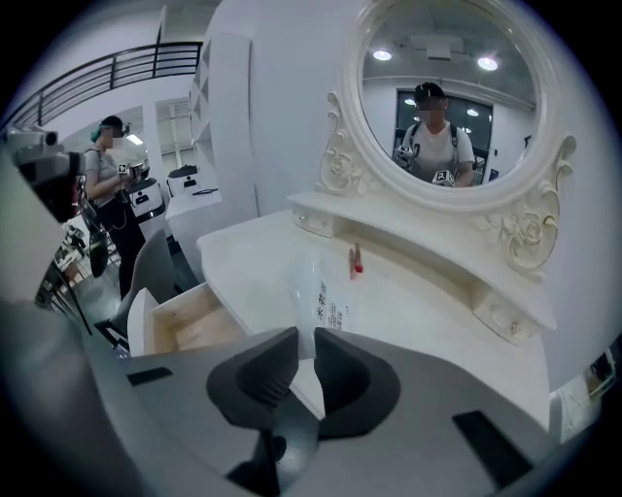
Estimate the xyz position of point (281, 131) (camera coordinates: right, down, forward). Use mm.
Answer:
(-126, -599, 575)

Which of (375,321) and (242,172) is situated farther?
(242,172)

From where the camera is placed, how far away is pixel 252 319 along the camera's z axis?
202mm

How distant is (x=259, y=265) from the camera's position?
0.311m

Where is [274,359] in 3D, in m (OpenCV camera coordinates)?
(-0.020, 0.061, 0.075)

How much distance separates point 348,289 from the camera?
257 mm

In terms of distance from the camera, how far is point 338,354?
0.249 ft

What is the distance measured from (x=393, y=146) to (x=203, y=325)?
2.210 ft

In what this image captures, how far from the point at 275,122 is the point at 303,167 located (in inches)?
12.48

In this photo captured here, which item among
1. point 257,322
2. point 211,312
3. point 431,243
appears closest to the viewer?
point 257,322

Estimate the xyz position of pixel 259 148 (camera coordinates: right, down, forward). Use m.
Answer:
(-0.287, -0.652, 0.745)

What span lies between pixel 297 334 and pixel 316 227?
34.7 cm

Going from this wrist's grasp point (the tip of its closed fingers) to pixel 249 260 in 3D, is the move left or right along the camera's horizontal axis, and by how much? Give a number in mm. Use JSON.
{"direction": "left", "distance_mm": 127}

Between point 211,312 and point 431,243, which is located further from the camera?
point 211,312

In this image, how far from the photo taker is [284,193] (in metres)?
0.748

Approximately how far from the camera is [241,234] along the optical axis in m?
0.434

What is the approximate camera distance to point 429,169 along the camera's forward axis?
260 mm

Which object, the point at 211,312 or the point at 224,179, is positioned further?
the point at 224,179

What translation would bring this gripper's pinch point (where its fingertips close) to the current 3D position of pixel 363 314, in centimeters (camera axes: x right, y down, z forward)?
(9.5, 4.0, 10.7)

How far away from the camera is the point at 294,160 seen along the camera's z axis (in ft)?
1.955

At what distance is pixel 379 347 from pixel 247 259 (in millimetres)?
317

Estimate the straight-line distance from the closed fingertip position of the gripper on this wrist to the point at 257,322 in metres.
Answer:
0.124

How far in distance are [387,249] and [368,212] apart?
0.386 feet

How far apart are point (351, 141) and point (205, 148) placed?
1435 mm

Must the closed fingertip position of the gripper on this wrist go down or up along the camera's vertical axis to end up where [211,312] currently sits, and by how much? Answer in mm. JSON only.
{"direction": "down", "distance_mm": 102}

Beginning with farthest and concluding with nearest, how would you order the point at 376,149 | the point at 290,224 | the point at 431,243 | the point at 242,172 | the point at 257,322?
the point at 242,172
the point at 290,224
the point at 376,149
the point at 431,243
the point at 257,322

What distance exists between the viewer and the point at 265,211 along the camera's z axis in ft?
3.208
